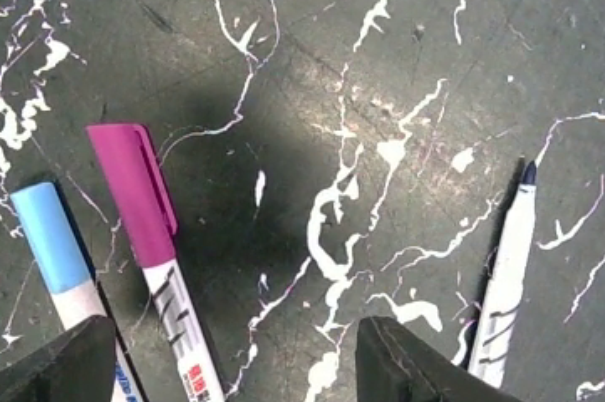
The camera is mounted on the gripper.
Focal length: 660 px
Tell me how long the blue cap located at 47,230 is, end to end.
0.030 m
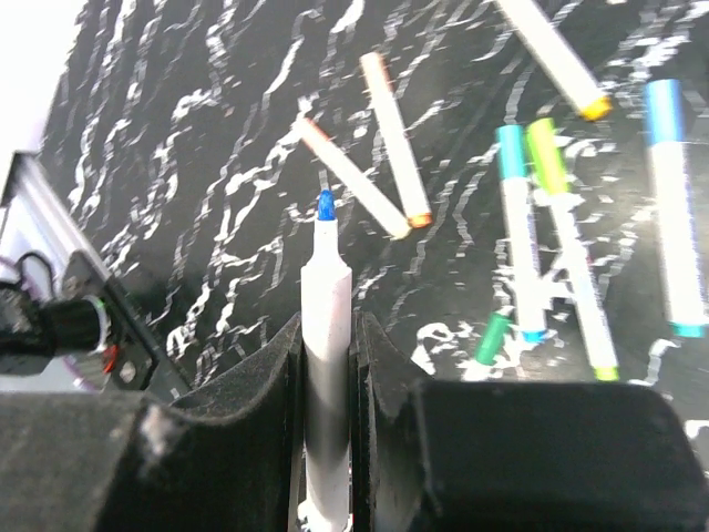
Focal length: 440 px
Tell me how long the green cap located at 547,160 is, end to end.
0.041 m
